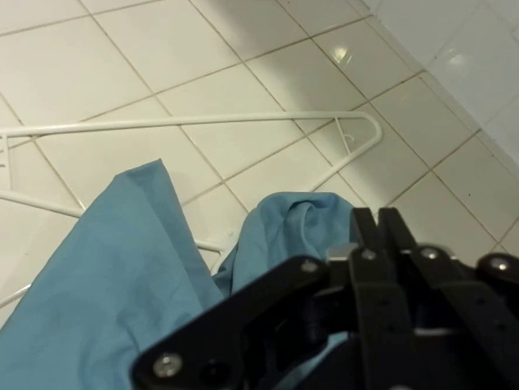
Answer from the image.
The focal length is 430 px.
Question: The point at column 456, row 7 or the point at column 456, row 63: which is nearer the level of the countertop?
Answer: point at column 456, row 63

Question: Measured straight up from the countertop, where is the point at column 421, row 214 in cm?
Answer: 0.0

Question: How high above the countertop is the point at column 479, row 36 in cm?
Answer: 8.5

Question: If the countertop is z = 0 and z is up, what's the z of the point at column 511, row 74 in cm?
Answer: 7.9

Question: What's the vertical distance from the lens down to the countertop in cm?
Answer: 34.0

